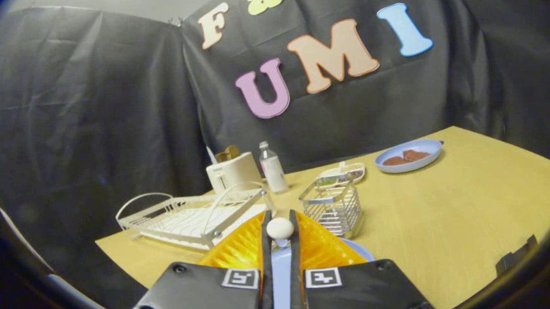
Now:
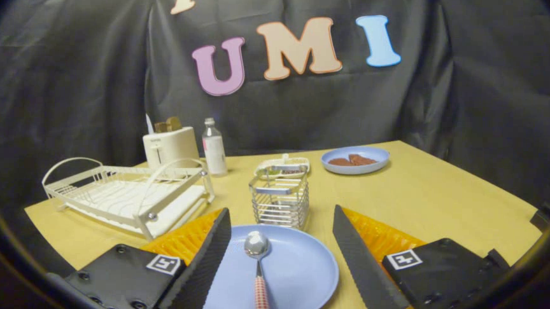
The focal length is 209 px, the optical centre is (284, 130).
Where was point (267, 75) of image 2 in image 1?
[310, 89]
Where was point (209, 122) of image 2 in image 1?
[263, 145]
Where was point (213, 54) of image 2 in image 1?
[255, 80]
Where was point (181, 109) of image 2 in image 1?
[238, 137]
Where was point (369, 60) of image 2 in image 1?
[402, 50]
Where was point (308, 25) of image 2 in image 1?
[334, 30]
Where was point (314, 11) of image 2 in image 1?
[335, 15]
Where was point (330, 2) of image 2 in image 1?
[347, 3]
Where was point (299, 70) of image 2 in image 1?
[339, 77]
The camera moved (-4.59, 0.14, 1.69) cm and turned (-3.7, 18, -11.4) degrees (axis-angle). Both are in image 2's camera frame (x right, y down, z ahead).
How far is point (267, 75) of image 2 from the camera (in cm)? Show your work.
In image 1: (310, 89)
Lens distortion: too large to triangulate
Estimated depth ≈ 93.0 cm
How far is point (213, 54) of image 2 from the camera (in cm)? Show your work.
In image 1: (255, 80)
Lens distortion: too large to triangulate
Estimated depth ≈ 96.2 cm
